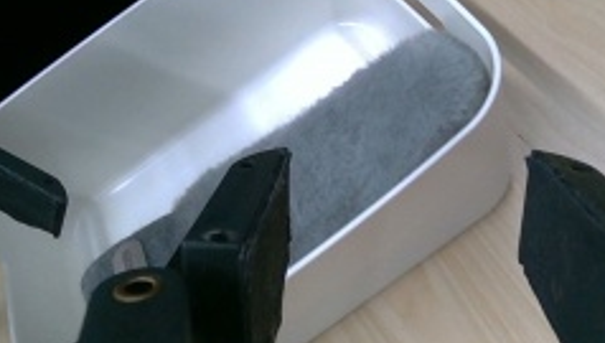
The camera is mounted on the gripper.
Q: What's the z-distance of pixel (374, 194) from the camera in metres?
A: Pixel (374, 194) lies at roughly 0.236 m from the camera.
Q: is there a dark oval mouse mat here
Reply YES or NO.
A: NO
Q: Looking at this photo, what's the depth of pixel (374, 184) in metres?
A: The estimated depth of pixel (374, 184) from the camera is 0.238 m.
